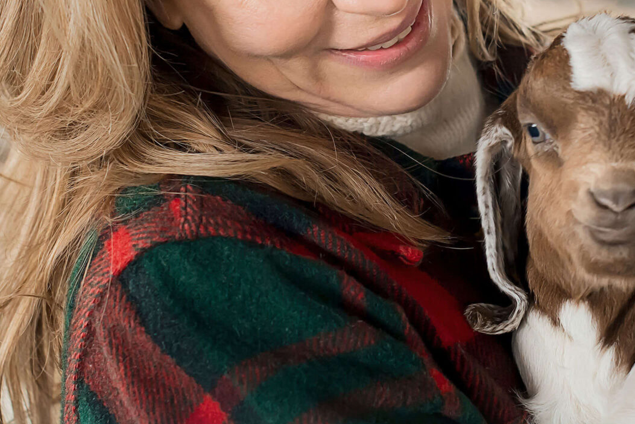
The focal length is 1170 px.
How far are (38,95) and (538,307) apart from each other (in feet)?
0.91

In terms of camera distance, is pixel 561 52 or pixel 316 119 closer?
pixel 561 52

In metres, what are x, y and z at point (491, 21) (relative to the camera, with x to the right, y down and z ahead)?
(0.11, -0.12, 0.71)

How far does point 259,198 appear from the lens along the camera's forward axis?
1.99 feet

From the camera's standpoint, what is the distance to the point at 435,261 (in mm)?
616

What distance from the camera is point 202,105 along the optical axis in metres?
0.63

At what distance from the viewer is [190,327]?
0.56 m

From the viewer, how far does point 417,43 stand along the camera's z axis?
58 centimetres

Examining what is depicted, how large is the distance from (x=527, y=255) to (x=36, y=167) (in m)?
0.30

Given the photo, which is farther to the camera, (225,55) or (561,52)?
(225,55)

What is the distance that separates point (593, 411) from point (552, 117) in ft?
0.50

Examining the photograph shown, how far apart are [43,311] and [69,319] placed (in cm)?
12

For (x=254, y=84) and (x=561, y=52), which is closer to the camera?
(x=561, y=52)

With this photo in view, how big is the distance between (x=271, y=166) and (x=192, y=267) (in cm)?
7

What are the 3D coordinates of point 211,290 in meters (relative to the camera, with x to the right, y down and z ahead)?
(-0.05, 0.04, 0.57)

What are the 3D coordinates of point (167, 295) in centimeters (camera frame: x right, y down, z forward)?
(-7, 4, 57)

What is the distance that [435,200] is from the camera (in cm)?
62

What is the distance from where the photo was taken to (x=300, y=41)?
1.85ft

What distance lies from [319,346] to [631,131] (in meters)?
0.18

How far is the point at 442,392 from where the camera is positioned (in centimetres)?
55

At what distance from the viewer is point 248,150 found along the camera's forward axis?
622 millimetres
